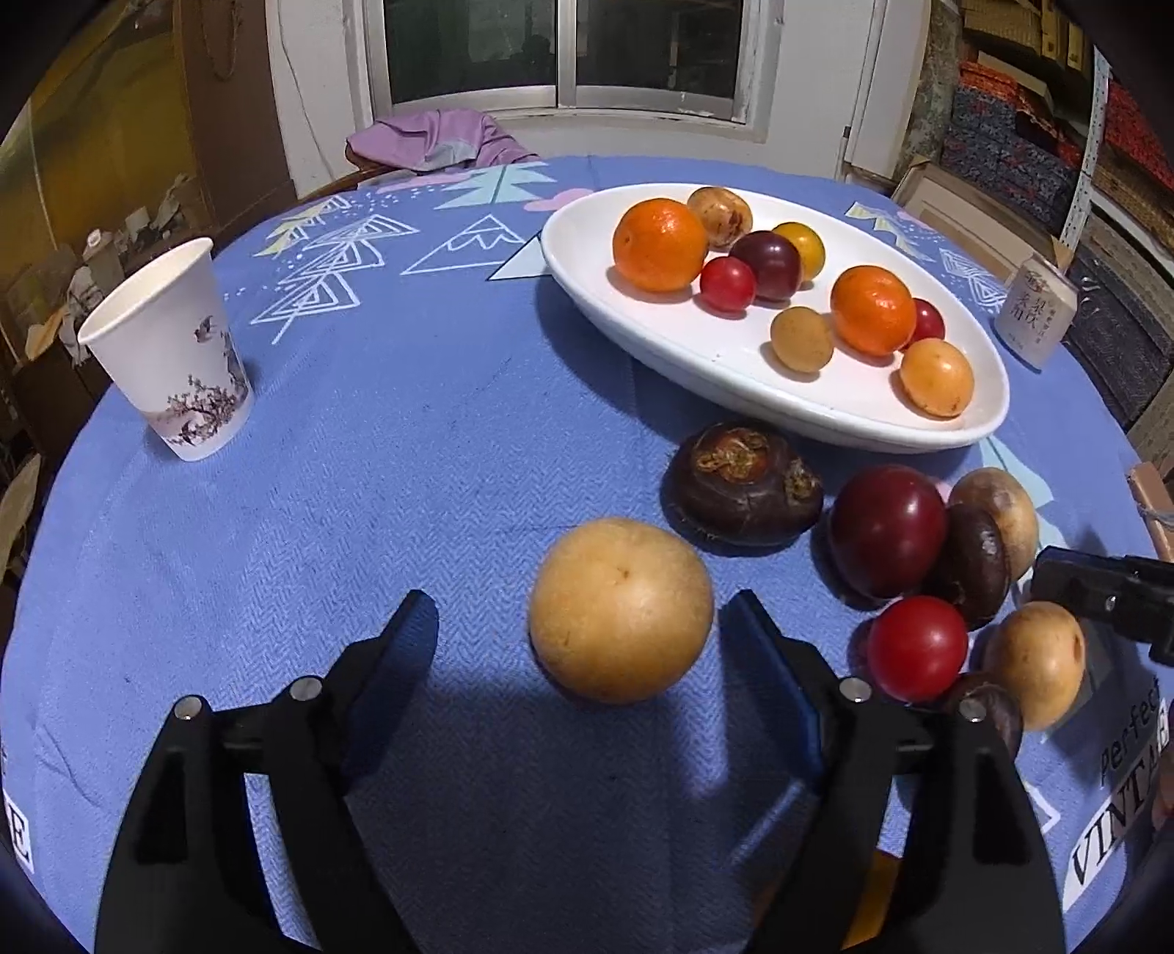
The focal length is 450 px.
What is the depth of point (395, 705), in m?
0.082
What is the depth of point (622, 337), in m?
0.148
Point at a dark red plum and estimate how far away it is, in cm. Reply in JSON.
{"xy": [888, 531], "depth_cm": 10.1}
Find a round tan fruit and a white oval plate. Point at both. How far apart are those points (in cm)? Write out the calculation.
Round tan fruit: pixel (621, 609), depth ≈ 9.1 cm
White oval plate: pixel (734, 396), depth ≈ 13.1 cm
Gap across the image ≈ 6.5 cm
Depth gap = 13.1 − 9.1 = 4.0 cm
Distance = √(gap across the image² + depth gap²) = √(6.5² + 4.0²) = 7.6 cm
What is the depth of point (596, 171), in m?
0.356
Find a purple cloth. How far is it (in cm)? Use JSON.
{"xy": [439, 139], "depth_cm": 71.3}
